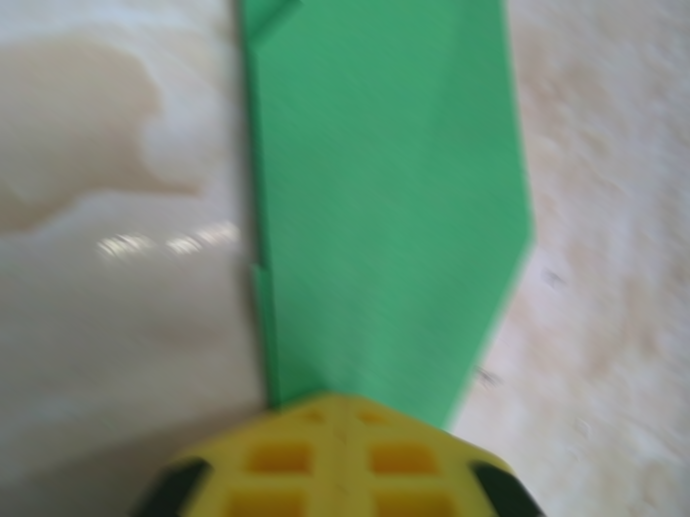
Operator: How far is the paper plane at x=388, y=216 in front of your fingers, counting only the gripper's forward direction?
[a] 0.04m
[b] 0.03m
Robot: [b]
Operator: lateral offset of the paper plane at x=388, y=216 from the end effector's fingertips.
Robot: Right 0.01m
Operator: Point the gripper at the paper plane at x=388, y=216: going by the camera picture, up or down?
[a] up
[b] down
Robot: [a]
